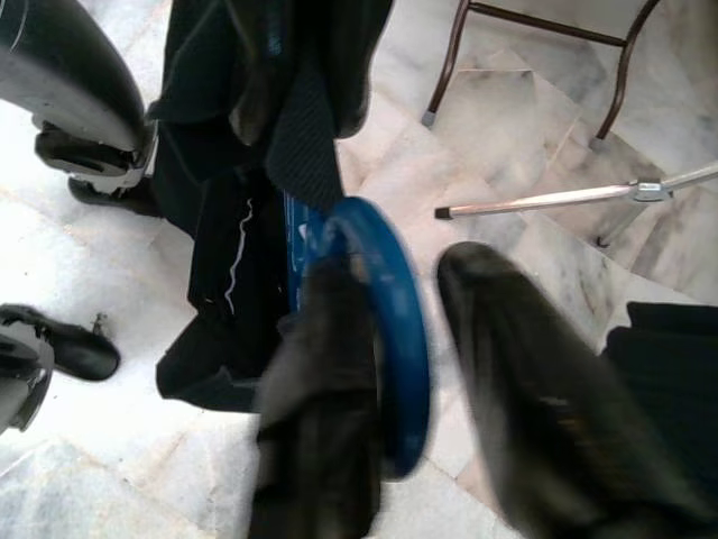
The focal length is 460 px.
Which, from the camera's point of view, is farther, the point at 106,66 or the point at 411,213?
the point at 411,213

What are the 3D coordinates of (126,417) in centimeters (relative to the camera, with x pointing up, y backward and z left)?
(-24.2, -71.8, 37.4)

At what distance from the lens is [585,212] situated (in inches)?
41.84

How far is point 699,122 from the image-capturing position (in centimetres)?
121.3

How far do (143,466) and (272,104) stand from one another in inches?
30.58

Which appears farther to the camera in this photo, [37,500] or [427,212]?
[427,212]

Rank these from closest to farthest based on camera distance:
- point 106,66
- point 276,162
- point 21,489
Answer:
point 276,162, point 106,66, point 21,489

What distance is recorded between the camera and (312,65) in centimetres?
11.7

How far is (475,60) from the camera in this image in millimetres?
1001

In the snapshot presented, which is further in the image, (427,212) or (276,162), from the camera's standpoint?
(427,212)

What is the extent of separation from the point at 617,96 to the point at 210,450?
43.29 inches

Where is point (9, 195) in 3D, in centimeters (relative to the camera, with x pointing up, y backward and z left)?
(10.7, -69.6, 54.4)

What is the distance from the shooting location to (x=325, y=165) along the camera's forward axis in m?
0.118

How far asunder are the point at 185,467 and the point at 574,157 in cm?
103.8

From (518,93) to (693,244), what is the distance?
2.042ft

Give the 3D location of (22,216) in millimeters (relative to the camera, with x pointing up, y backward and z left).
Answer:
(76, -699, 526)

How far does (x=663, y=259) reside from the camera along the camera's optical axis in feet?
3.714

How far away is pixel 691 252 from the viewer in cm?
116.5

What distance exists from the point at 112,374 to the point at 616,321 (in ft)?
3.469

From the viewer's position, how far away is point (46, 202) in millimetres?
710

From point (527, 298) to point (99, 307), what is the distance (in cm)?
78.7

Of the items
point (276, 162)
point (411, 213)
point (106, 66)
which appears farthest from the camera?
point (411, 213)

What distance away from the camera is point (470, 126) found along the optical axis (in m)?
0.983
